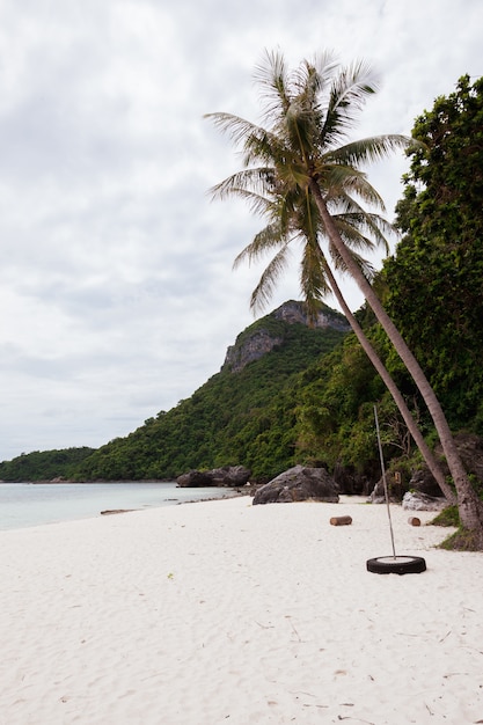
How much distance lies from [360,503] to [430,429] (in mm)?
3976

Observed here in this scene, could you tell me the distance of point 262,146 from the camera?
10453 millimetres

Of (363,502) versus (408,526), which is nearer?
(408,526)

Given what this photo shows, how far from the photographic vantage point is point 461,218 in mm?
9547

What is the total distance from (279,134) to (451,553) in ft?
28.4

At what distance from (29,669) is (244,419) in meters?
56.6

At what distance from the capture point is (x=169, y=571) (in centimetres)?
799

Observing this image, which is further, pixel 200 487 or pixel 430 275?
pixel 200 487

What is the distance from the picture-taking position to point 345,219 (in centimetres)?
1238

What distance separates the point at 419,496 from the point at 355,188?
999 centimetres

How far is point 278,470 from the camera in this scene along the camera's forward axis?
161 feet

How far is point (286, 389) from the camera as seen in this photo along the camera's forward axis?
55719 mm

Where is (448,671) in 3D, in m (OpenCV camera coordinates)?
(1.61, 2.39, 3.84)

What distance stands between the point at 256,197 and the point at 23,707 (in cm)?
1130

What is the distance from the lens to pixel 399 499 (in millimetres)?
18250

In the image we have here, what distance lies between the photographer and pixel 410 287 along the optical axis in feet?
35.3

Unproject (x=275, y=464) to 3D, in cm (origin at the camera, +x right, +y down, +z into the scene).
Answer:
(341, 1040, 5022)

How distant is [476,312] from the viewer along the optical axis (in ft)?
33.6

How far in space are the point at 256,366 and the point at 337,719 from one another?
68370mm

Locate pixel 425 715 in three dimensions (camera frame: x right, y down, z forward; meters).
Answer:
(1.20, 2.30, 3.23)

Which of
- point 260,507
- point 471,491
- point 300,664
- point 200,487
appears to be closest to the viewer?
point 300,664

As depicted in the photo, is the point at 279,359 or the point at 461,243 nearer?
the point at 461,243

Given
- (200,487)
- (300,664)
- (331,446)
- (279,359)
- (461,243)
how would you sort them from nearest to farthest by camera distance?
(300,664), (461,243), (331,446), (200,487), (279,359)
